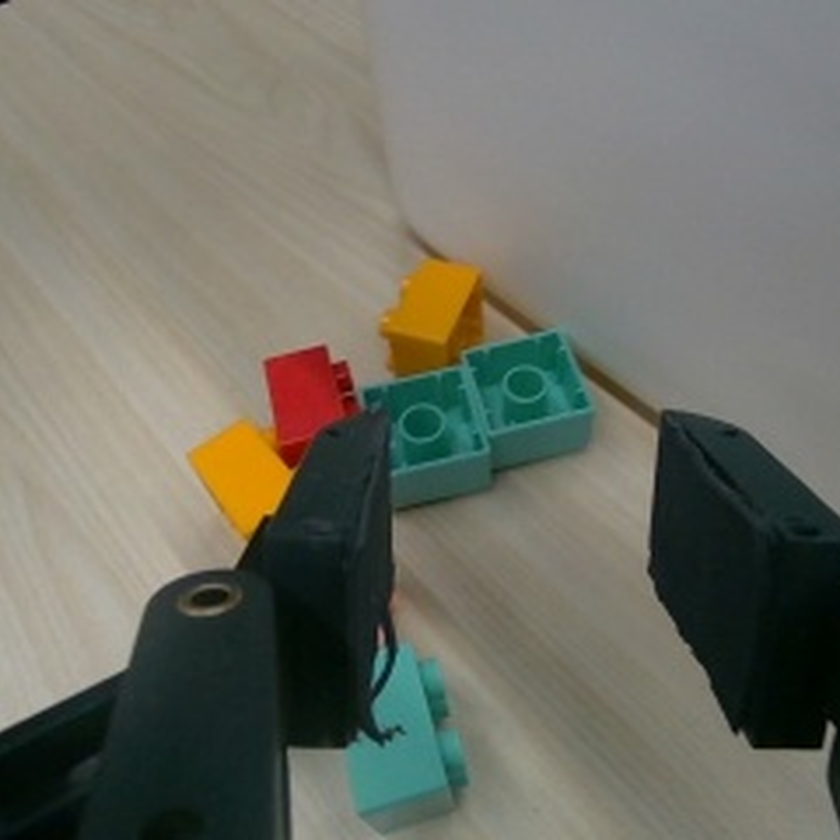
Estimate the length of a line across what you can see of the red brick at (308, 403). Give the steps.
Real span ≈ 2.1 cm
Endpoints: (276, 412), (350, 393)
Span in the image = √((350 - 276)² + (412 - 393)²) = 76 px
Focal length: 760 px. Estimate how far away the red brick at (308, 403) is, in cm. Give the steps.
Distance from the camera = focal length · real span / span in the image = 760 · 2.1 / 76 = 21.0 cm
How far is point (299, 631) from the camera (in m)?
0.073
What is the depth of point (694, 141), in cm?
15.0
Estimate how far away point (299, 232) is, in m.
0.296
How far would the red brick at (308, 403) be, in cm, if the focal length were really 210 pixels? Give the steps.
Distance from the camera = focal length · real span / span in the image = 210 · 2.1 / 76 = 5.8 cm
